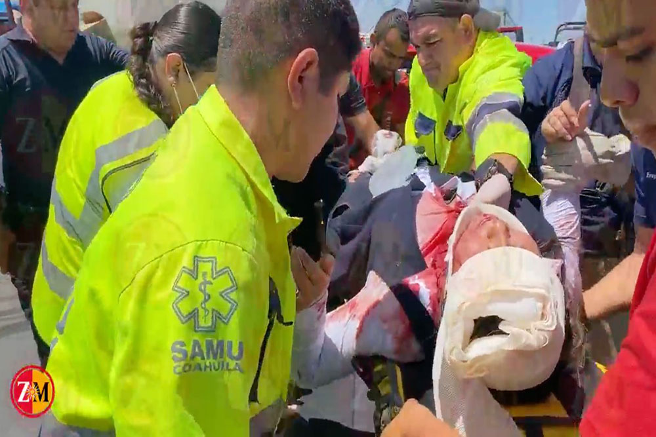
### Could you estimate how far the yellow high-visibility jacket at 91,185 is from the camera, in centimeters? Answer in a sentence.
From where the picture was taken, the yellow high-visibility jacket at 91,185 is about 190.3 centimeters away.

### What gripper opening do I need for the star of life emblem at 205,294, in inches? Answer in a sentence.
Side to side, the width of the star of life emblem at 205,294 is about 3.1 inches.

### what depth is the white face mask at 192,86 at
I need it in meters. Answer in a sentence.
From the lens, the white face mask at 192,86 is about 1.921 meters away.

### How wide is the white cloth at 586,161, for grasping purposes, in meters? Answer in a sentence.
In reality, the white cloth at 586,161 is 0.111 meters wide.

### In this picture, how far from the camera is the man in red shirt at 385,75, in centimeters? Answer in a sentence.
The man in red shirt at 385,75 has a depth from the camera of 356.9 centimeters.

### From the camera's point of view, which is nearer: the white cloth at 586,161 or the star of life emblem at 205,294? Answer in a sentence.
Comparing the white cloth at 586,161 with the star of life emblem at 205,294, the nearer to the camera is the star of life emblem.

